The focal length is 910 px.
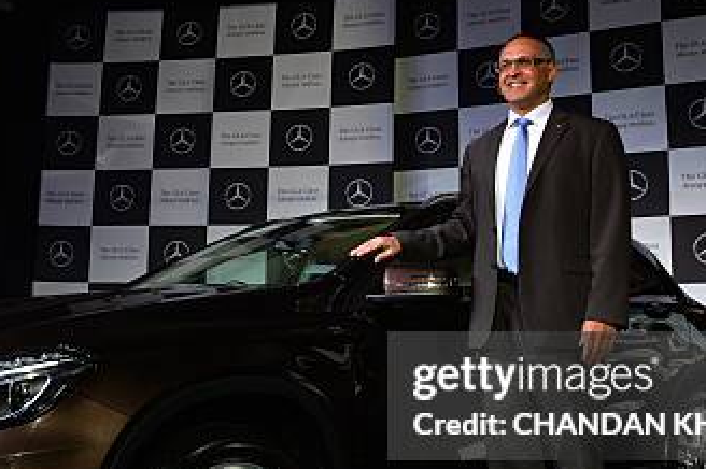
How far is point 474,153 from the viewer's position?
8.87ft

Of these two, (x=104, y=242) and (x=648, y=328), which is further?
(x=104, y=242)

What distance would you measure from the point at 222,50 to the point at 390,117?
0.99 m

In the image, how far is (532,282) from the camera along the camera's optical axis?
8.06 feet

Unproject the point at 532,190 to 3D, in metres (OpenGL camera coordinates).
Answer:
(0.47, 0.12, -2.47)

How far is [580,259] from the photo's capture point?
8.00ft

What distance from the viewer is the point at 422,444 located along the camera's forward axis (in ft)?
7.94

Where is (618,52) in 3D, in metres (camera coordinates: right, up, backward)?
(1.23, 0.85, -4.41)

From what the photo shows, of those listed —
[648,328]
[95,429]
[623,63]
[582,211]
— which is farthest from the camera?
[623,63]

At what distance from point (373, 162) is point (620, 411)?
200cm

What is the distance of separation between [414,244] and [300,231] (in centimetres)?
53

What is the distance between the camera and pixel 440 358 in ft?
8.12

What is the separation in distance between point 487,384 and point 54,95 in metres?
3.28

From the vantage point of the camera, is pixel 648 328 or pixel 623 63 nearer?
pixel 648 328

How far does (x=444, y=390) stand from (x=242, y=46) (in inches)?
112

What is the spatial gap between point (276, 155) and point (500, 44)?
1254mm

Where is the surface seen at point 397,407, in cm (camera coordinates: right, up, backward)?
(11, -44, -234)

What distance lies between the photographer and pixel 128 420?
183 cm

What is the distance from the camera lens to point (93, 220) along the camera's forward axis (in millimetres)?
4728

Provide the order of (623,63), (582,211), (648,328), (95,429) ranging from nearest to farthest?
(95,429) < (582,211) < (648,328) < (623,63)

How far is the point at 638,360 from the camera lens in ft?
9.88

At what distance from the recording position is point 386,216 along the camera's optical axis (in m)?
2.85

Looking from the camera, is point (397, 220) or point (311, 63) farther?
point (311, 63)
